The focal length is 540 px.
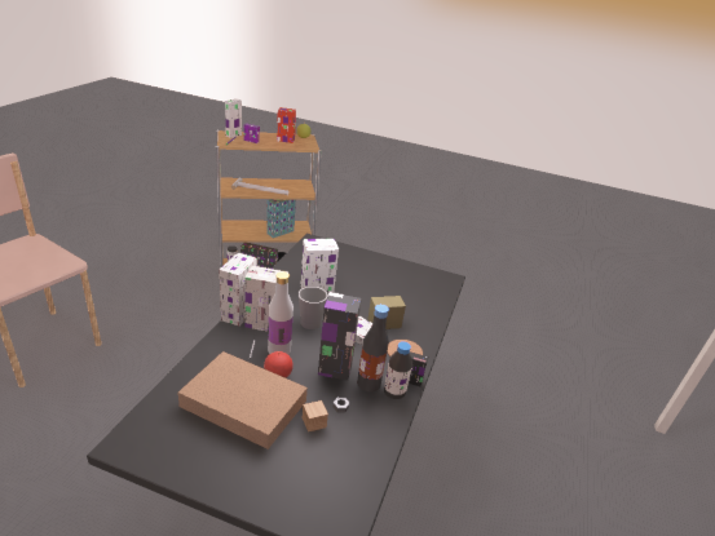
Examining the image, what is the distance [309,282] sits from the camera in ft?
5.221

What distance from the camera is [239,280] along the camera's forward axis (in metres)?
1.393

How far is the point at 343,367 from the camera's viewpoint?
1.311 m

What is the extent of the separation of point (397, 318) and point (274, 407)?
48.5 centimetres

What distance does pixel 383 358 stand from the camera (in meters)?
1.261

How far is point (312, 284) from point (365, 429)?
1.730 feet

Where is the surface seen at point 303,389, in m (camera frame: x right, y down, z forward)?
(-0.125, 0.280, 1.224)

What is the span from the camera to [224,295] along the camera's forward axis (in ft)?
4.683

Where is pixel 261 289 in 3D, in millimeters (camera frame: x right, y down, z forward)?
(-247, 59, 1392)

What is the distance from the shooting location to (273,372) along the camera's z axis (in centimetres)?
127.0

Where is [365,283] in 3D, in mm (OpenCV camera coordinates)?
(23, 52, 1720)

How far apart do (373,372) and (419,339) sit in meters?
0.276

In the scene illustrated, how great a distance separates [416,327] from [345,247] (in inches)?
18.74

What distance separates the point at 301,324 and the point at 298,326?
0.011 m

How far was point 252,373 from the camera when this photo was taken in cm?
124.8

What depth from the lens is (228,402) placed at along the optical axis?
1164mm

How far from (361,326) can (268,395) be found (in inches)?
14.96

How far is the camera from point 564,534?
2.022 metres
